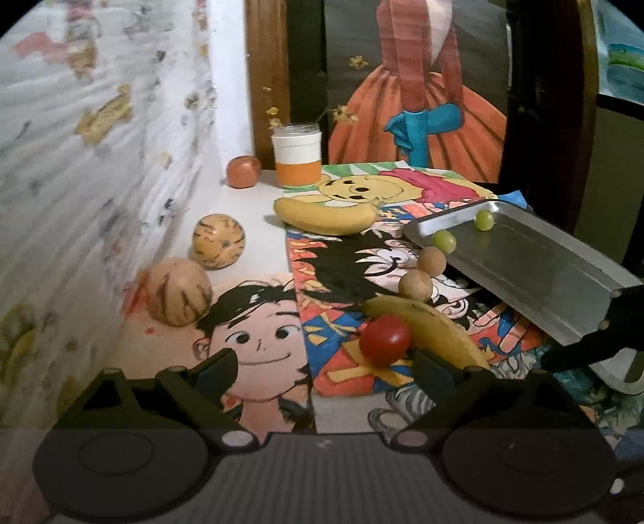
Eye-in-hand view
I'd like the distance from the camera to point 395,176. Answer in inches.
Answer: Approximately 21 in.
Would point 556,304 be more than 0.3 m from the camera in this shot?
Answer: No
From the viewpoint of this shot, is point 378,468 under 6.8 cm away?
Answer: Yes
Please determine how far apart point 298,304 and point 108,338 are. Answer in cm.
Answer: The distance is about 14 cm.
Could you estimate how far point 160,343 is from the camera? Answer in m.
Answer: 0.19 m or so.
